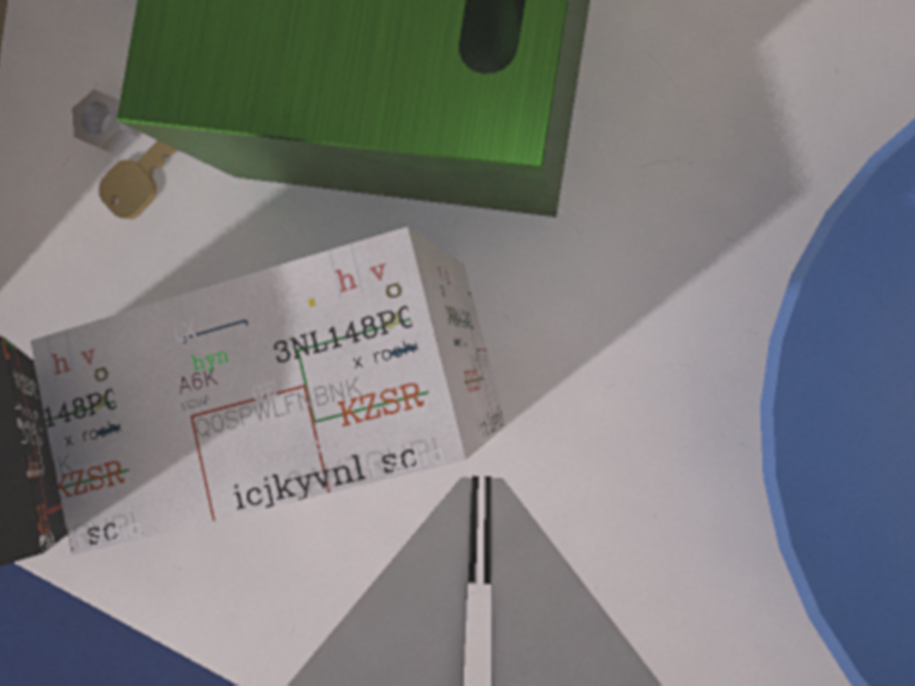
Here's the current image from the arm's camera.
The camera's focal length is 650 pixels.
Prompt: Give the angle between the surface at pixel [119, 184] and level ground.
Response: Roughly 0°

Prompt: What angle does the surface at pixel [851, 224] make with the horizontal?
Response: Roughly 62°

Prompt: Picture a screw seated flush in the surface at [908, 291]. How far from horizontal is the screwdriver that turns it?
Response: Roughly 58°

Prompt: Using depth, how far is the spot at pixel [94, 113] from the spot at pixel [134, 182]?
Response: Roughly 3.1 cm

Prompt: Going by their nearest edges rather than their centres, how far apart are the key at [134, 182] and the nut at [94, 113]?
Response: Roughly 0.4 cm

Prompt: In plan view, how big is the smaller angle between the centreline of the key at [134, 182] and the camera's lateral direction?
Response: Roughly 44°

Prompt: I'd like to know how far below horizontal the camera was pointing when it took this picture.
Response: Roughly 78°

